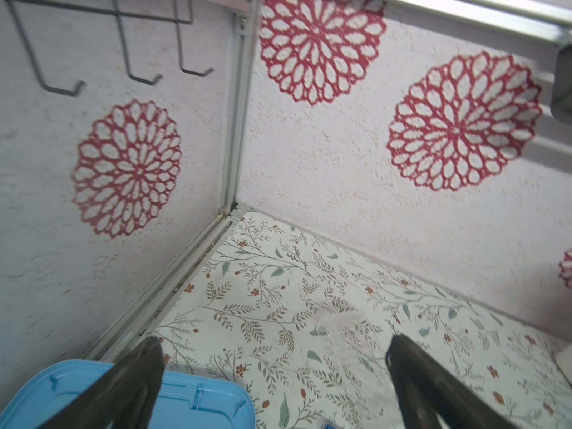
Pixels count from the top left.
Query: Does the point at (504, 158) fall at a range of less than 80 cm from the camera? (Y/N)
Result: Y
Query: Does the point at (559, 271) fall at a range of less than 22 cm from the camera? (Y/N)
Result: N
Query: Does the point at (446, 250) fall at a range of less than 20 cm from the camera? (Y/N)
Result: N
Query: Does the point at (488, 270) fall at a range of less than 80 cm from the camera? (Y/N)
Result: Y
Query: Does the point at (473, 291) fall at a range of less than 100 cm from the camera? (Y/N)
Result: Y
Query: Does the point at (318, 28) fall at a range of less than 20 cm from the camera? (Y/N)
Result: N
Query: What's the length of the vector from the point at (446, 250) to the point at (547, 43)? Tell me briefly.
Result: Around 34.1 cm.
